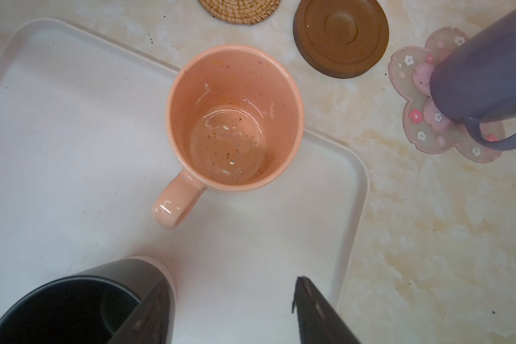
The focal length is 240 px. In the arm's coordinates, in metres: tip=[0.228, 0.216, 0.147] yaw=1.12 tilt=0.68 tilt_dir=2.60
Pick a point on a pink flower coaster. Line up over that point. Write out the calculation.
Pink flower coaster: at (431, 131)
Going straight down, the gripper lands at: (219, 249)
Gap right in the image ~ 0.238 m
Gap up in the image ~ 0.117 m
Image right, in the arm's axes = (cos(yaw), sin(yaw)) = (cos(1.12), sin(1.12)) = (0.436, 0.900)
Image up, in the arm's axes = (-sin(yaw), cos(yaw)) = (-0.900, 0.436)
Move = gap right * image right + gap up * image up = 0.238 * (0.436, 0.900) + 0.117 * (-0.900, 0.436) = (-0.002, 0.265) m
Target = tip + move = (0.228, 0.216) + (-0.002, 0.265) = (0.226, 0.481) m
Length of the move = sqrt((-0.002)**2 + 0.265**2) = 0.265 m
Lined up to begin with (within 0.02 m)? 0.265 >= 0.02, so no
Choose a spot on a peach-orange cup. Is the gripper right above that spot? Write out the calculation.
Peach-orange cup: at (234, 100)
Going straight down, the gripper lands at: (219, 249)
Gap right in the image ~ 0.011 m
Gap up in the image ~ 0.127 m
Image right, in the arm's axes = (cos(yaw), sin(yaw)) = (cos(1.12), sin(1.12)) = (0.436, 0.900)
Image up, in the arm's axes = (-sin(yaw), cos(yaw)) = (-0.900, 0.436)
Move = gap right * image right + gap up * image up = 0.011 * (0.436, 0.900) + 0.127 * (-0.900, 0.436) = (-0.110, 0.065) m
Target = tip + move = (0.228, 0.216) + (-0.110, 0.065) = (0.118, 0.281) m
Length of the move = sqrt((-0.110)**2 + 0.065**2) = 0.128 m
Lined up (within 0.02 m)? 0.128 >= 0.02, so no
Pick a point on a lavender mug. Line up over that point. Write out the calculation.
Lavender mug: at (502, 79)
Going straight down, the gripper lands at: (219, 249)
Gap right in the image ~ 0.237 m
Gap up in the image ~ 0.138 m
Image right, in the arm's axes = (cos(yaw), sin(yaw)) = (cos(1.12), sin(1.12)) = (0.436, 0.900)
Image up, in the arm's axes = (-sin(yaw), cos(yaw)) = (-0.900, 0.436)
Move = gap right * image right + gap up * image up = 0.237 * (0.436, 0.900) + 0.138 * (-0.900, 0.436) = (-0.021, 0.273) m
Target = tip + move = (0.228, 0.216) + (-0.021, 0.273) = (0.207, 0.489) m
Length of the move = sqrt((-0.021)**2 + 0.273**2) = 0.274 m
Lined up to begin with (within 0.02 m)? 0.274 >= 0.02, so no
